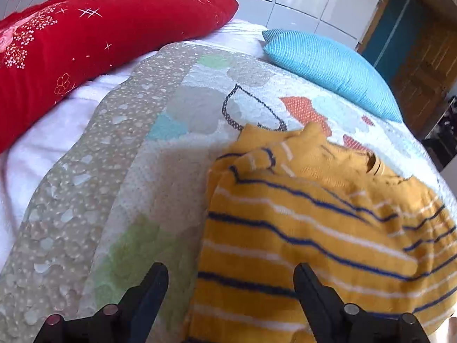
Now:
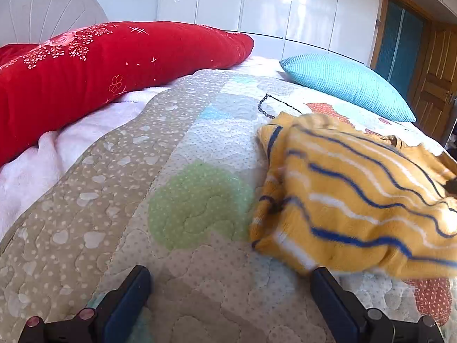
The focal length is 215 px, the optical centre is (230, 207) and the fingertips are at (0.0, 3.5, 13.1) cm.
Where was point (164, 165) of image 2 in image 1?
[105, 226]
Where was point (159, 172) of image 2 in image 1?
[100, 236]
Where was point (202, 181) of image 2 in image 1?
[141, 251]
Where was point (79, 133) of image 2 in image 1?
[26, 161]
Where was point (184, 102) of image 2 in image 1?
[135, 108]
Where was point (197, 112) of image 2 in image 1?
[146, 128]
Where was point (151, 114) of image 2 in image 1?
[96, 131]
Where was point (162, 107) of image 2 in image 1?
[109, 118]
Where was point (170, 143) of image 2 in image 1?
[111, 188]
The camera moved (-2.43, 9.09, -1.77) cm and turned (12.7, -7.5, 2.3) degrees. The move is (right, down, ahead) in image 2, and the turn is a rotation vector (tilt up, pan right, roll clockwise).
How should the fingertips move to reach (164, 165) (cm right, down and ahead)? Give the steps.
Same point in image 1: (105, 226)
Lens distortion: significant, but it mostly cancels in the depth
With the camera's turn undone = (105, 226) rotated by (-12.7, 7.5, -2.3) degrees = (137, 277)
Parallax in y = 277 - 165 = 112 px
Pixels from centre = 277 - 207 = 70 px
Depth = (focal length * move down - pixels from centre * move ahead) / parallax = (215 * 9.09 - 70 * (-1.77)) / 112 = (1954.35 - (-123.9)) / 112 = 2078.25 / 112 = 18.6 cm
Right of the camera ≈ -5.9 cm
Down from the camera ≈ -3.8 cm
From the fingertips = (right, down, depth) - fingertips = (-5.9, -3.8, 18.6) - (0.0, 3.5, 13.1) = (-5.9, -7.3, 5.5) cm
If I closed now, would that point be between the fingertips? no
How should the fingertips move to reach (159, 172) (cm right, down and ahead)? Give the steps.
Same point in image 1: (100, 236)
Lens distortion: significant, but it mostly cancels in the depth
With the camera's turn undone = (100, 236) rotated by (-12.7, 7.5, -2.3) degrees = (132, 288)
Parallax in y = 288 - 172 = 116 px
Pixels from centre = 288 - 207 = 81 px
Depth = (focal length * move down - pixels from centre * move ahead) / parallax = (215 * 9.09 - 81 * (-1.77)) / 116 = (1954.35 - (-143.37)) / 116 = 2097.72 / 116 = 18.1 cm
Right of the camera ≈ -6.2 cm
Down from the camera ≈ -3.1 cm
From the fingertips = (right, down, depth) - fingertips = (-6.2, -3.1, 18.1) - (0.0, 3.5, 13.1) = (-6.2, -6.6, 5.0) cm
If I closed now, would that point be between the fingertips? no
